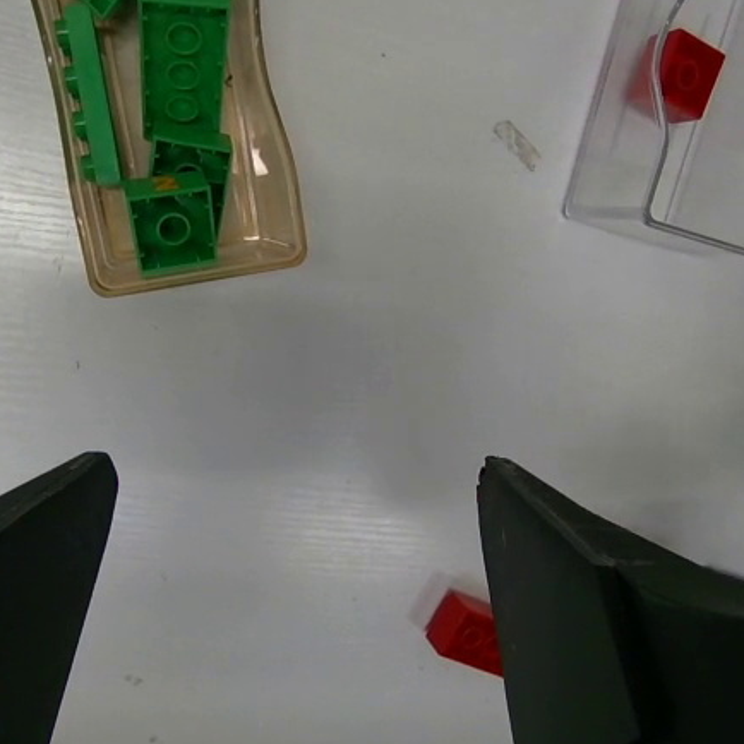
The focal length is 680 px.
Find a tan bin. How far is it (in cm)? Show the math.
Position in the image: (273, 220)
Opposite edges: (62, 143), (273, 100)
Apparent size = sqrt((273 - 62)^2 + (143 - 100)^2) = 215 px
True size: about 9.3 cm
Distance from the camera = focal length * true size / apparent size = 680 * 9.3 / 215 = 29.4 cm
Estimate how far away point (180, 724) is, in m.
0.366
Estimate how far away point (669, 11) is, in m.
0.337
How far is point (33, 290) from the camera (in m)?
0.291
